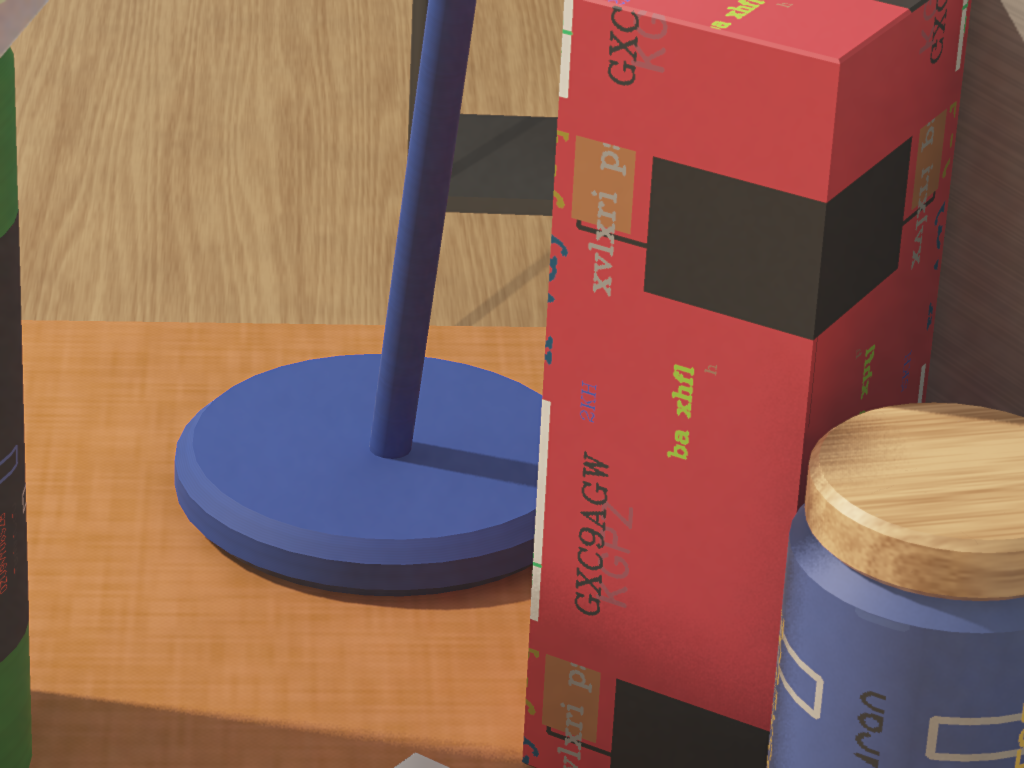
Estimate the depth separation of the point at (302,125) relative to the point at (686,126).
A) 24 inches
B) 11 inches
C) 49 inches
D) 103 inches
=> D)
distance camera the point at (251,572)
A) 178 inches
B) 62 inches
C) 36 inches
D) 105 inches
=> C)
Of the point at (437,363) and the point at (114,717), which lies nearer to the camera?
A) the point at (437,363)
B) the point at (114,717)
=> B)
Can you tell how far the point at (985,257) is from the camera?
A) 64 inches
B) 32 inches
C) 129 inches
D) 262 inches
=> B)
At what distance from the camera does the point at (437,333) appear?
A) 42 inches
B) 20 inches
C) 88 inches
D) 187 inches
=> A)
